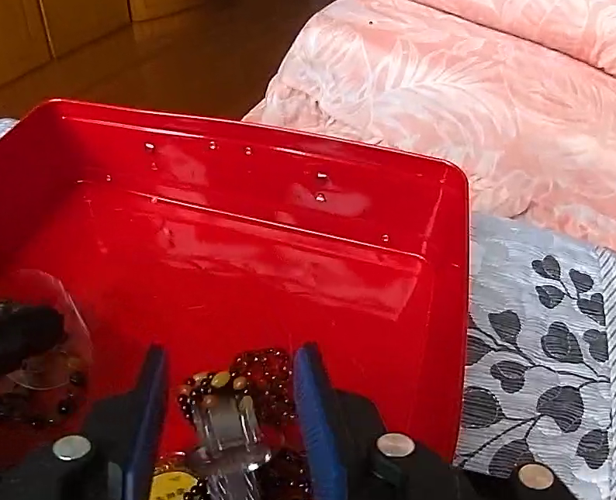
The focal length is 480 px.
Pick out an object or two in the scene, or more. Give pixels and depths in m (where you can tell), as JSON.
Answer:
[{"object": "red plastic bin", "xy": [269, 265], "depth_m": 0.256}, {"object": "yellow round tag", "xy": [170, 488], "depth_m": 0.152}, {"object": "dark red-brown bead string", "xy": [253, 374]}, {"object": "clear plastic holder", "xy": [234, 482]}]

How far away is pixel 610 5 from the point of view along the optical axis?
1.795 ft

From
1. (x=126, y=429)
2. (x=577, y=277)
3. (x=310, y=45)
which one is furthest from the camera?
(x=310, y=45)

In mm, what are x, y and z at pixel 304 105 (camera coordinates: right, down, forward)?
(-2, -213, 687)

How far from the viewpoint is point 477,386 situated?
0.212 metres

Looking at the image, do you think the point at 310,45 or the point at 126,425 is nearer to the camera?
the point at 126,425

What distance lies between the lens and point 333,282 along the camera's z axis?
0.251 meters

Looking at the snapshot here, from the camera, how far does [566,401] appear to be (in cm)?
20.6

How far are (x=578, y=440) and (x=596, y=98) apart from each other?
0.553m

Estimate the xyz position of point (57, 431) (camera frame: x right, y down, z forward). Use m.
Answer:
(-0.107, 0.082, 0.178)

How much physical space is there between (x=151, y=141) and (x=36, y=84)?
54.86 inches

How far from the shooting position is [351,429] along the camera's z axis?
9.0 centimetres

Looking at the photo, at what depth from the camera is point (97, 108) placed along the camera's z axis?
9.70 inches

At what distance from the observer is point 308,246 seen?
0.267 meters

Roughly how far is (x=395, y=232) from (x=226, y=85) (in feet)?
4.137

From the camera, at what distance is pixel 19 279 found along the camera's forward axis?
236 mm

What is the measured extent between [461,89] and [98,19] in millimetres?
1444

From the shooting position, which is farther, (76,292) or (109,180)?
(109,180)
